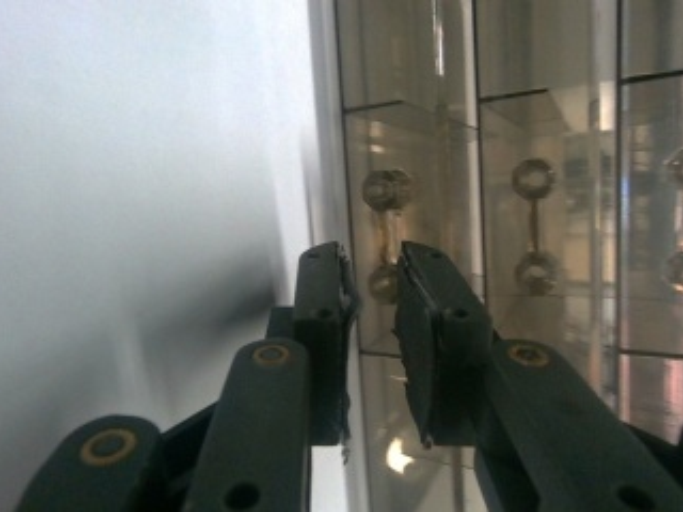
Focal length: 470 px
camera-to-point at (122, 357) distance (millimetres)	77
the point at (114, 48) z-depth (millimetres)	74
depth at the point at (214, 62) (millimetres)	93
range to the point at (154, 107) (millimetres)	81
the point at (126, 378) distance from lens (millimetres)	78
measured depth of the point at (30, 344) (millimetres)	65
distance between the point at (30, 344) and the point at (126, 378) (millimetres)	18
